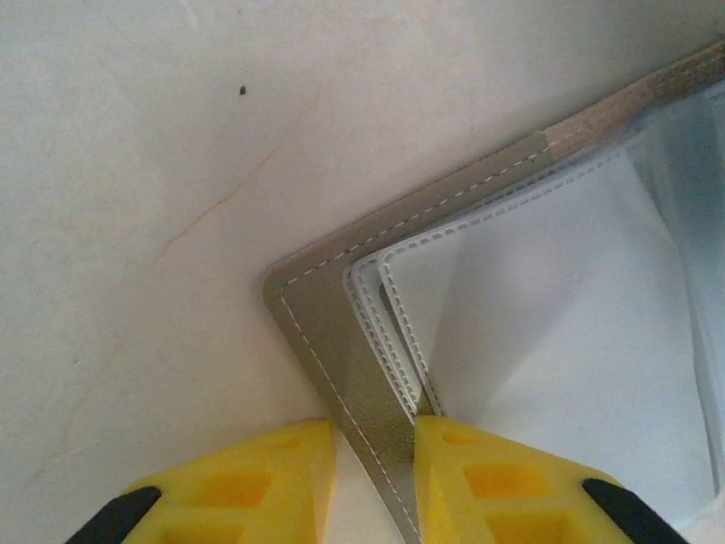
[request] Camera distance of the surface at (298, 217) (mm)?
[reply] About 76 mm.
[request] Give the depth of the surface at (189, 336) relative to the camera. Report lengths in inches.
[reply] About 3.0 in.
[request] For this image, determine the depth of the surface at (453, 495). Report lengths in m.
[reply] About 0.060 m.
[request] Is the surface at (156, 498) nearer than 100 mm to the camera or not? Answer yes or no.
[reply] Yes.
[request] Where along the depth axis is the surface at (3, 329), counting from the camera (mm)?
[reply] About 69 mm.
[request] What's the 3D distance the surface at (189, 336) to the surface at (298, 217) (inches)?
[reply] About 1.1 in.
